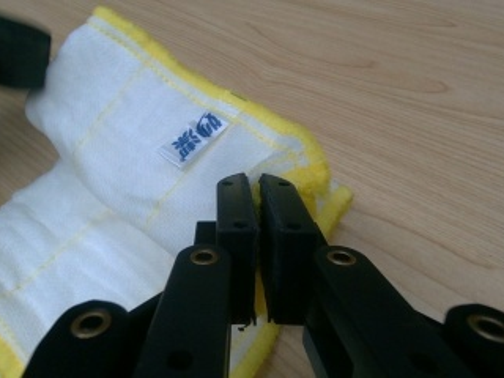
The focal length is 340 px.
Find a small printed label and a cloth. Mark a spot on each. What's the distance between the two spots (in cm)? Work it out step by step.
Small printed label: at (180, 151), depth ≈ 11.1 cm
Cloth: at (153, 133), depth ≈ 11.9 cm
Offset across the image ≈ 1.3 cm
Depth offset = 11.9 - 11.1 = 0.8 cm
Distance = sqrt(offset across the image^2 + depth offset^2) = sqrt(1.3^2 + 0.8^2) = 1.5 cm
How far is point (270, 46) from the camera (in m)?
0.23
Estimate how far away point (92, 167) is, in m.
0.12
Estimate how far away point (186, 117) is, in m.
0.12
